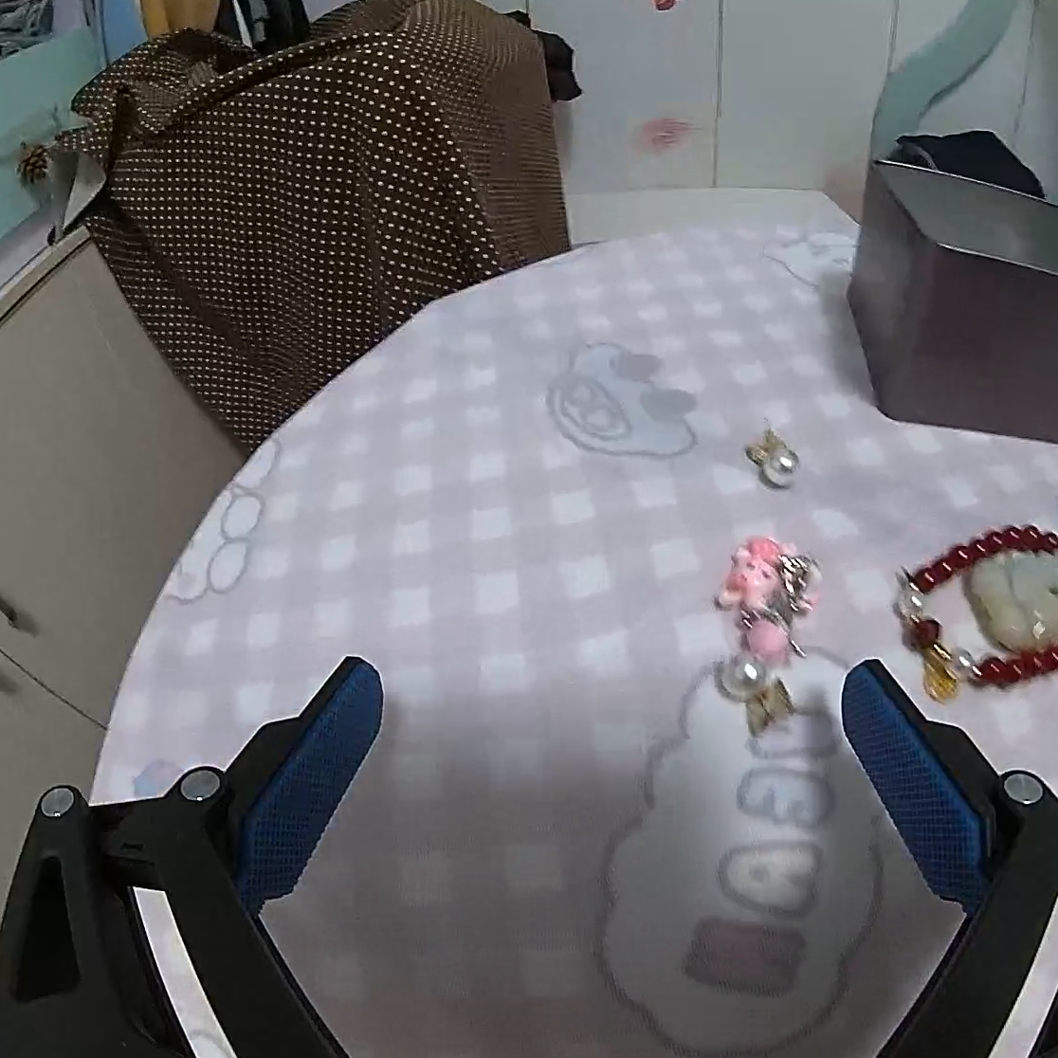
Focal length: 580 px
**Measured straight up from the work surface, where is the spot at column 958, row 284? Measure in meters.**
0.056

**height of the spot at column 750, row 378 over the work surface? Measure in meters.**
0.000

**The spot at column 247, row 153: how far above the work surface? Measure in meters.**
0.055

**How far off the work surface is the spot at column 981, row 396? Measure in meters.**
0.015

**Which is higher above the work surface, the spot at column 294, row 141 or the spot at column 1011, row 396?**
spot at column 294, row 141

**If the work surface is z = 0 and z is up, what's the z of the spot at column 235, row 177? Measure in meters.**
0.033

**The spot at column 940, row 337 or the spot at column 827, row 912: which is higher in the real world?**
spot at column 940, row 337

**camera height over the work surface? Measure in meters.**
0.128

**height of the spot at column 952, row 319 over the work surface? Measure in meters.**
0.043

